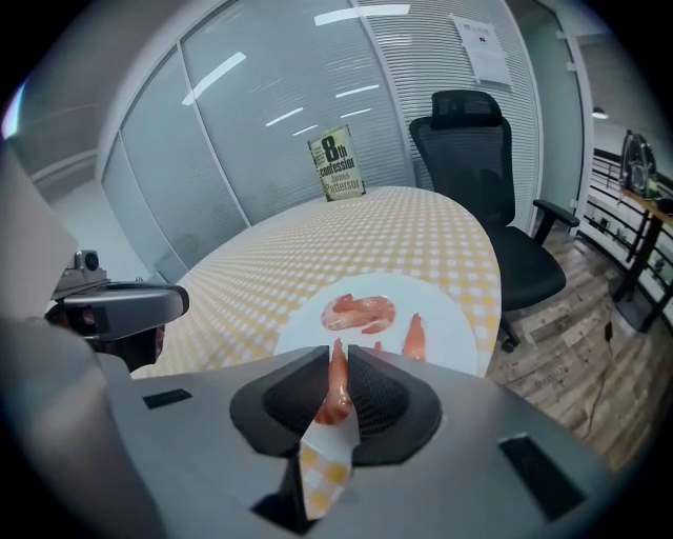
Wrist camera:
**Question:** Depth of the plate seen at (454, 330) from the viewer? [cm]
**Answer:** around 9.7 cm

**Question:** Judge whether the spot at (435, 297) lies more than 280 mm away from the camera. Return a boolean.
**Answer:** false

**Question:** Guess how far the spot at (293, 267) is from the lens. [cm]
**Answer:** around 26.1 cm

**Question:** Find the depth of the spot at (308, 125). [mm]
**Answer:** around 660 mm

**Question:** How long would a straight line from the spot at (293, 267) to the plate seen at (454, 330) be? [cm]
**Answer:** around 23.3 cm

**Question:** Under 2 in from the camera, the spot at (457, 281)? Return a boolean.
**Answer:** false

